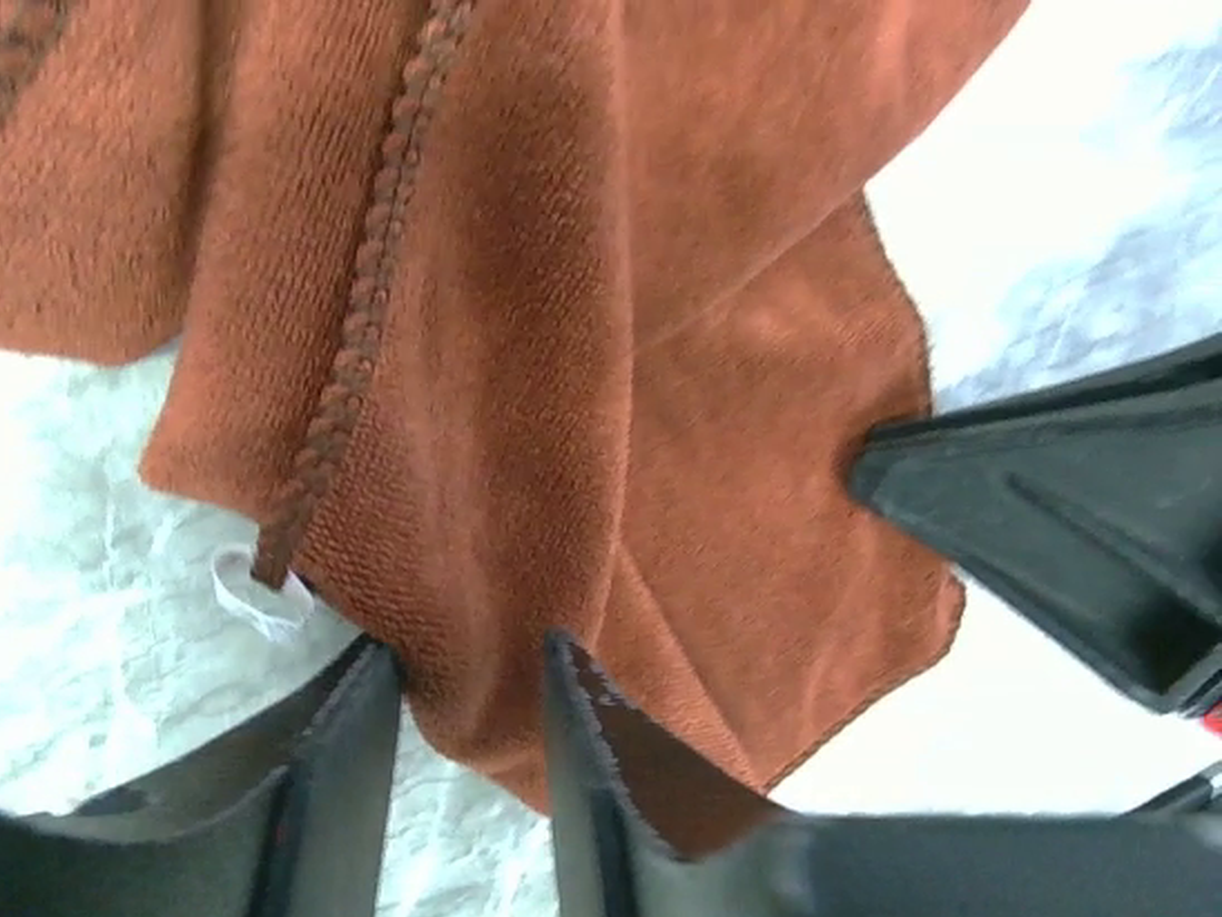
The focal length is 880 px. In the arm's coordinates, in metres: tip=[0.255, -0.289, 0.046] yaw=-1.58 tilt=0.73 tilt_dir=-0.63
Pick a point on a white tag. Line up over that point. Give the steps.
White tag: at (277, 614)
Where the gripper would land: (457, 632)
Offset right in the image ≈ -0.026 m
Offset up in the image ≈ -0.002 m
Image right, in the arm's axes = (cos(yaw), sin(yaw)) = (cos(-1.58), sin(-1.58)) = (-0.009, -1.000)
Image up, in the arm's axes = (-sin(yaw), cos(yaw)) = (1.000, -0.009)
Move = offset right · image right + offset up · image up = -0.026 · (-0.009, -1.000) + (-0.002) · (1.000, -0.009) = (-0.002, 0.026) m
Target = tip + move = (0.255, -0.289) + (-0.002, 0.026) = (0.253, -0.263) m
Distance to move = √((-0.002)² + 0.026²) = 0.026 m
Lined up before moving (within 0.02 m)? 0.026 ≥ 0.02, so no
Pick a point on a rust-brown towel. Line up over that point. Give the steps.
Rust-brown towel: at (531, 295)
Where the gripper would land: (457, 632)
Offset right in the image ≈ 0.014 m
Offset up in the image ≈ 0.057 m
Image right, in the arm's axes = (cos(yaw), sin(yaw)) = (cos(-1.58), sin(-1.58)) = (-0.009, -1.000)
Image up, in the arm's axes = (-sin(yaw), cos(yaw)) = (1.000, -0.009)
Move = offset right · image right + offset up · image up = 0.014 · (-0.009, -1.000) + 0.057 · (1.000, -0.009) = (0.057, -0.015) m
Target = tip + move = (0.255, -0.289) + (0.057, -0.015) = (0.312, -0.304) m
Distance to move = √(0.057² + (-0.015)²) = 0.059 m
Lined up before moving (within 0.02 m)? 0.059 ≥ 0.02, so no
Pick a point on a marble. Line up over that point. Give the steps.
Marble: at (45, 648)
Where the gripper would land: (457, 632)
Offset right in the image ≈ -0.066 m
Offset up in the image ≈ -0.003 m
Image right, in the arm's axes = (cos(yaw), sin(yaw)) = (cos(-1.58), sin(-1.58)) = (-0.009, -1.000)
Image up, in the arm's axes = (-sin(yaw), cos(yaw)) = (1.000, -0.009)
Move = offset right · image right + offset up · image up = -0.066 · (-0.009, -1.000) + (-0.003) · (1.000, -0.009) = (-0.002, 0.066) m
Target = tip + move = (0.255, -0.289) + (-0.002, 0.066) = (0.253, -0.223) m
Distance to move = √((-0.002)² + 0.066²) = 0.066 m
Lined up before moving (within 0.02 m)? 0.066 ≥ 0.02, so no
